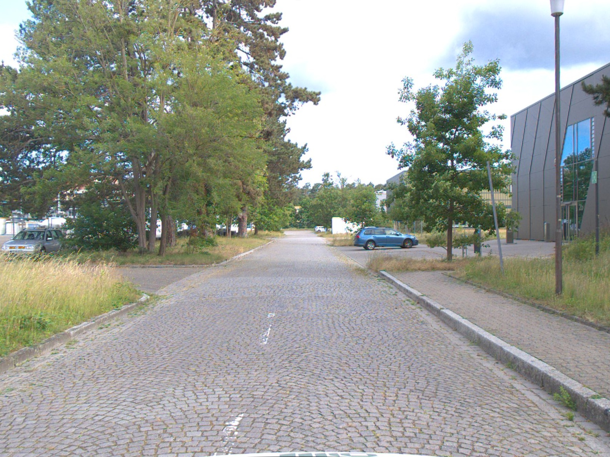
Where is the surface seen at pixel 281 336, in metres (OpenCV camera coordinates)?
(-0.32, 1.44, 8.61)

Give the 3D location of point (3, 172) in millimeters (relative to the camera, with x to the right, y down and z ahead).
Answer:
(-15287, -2710, 30976)

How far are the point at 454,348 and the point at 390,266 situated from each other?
40.7ft

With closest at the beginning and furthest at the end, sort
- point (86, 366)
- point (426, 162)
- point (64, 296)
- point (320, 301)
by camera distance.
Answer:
point (86, 366) < point (64, 296) < point (320, 301) < point (426, 162)

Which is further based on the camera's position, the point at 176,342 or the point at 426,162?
the point at 426,162

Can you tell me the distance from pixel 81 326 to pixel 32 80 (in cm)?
1583

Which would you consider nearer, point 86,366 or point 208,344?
point 86,366

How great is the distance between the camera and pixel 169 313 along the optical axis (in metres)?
11.6

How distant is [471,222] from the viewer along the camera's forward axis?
2141 cm

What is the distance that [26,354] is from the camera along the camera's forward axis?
25.6 feet

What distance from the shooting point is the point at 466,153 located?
836 inches

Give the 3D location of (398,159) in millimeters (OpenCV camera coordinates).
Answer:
(3446, -2426, 22623)

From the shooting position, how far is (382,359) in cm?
725

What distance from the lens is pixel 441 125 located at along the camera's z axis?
73.6ft

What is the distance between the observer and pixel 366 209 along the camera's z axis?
53.5 m

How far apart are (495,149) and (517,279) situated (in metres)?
11.0

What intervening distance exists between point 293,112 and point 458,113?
61.2 ft

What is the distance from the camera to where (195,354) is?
7.56 m

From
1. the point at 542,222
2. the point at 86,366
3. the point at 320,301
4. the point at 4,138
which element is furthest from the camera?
the point at 542,222

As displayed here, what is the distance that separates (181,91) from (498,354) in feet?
70.0

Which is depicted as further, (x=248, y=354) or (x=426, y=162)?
(x=426, y=162)

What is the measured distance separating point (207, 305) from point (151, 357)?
16.5 feet

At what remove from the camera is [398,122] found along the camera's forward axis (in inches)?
942
